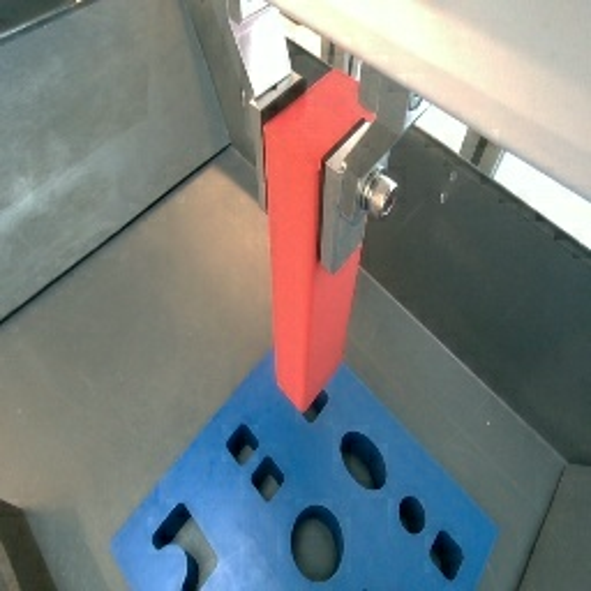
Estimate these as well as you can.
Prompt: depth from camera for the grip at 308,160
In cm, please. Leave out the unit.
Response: 12.0

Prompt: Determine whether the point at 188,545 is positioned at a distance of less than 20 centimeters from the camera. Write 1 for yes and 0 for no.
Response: 0

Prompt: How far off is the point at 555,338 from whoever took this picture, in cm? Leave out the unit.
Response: 33.9

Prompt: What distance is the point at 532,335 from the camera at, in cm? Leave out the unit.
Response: 35.4

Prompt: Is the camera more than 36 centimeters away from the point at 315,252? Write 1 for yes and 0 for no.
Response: 0

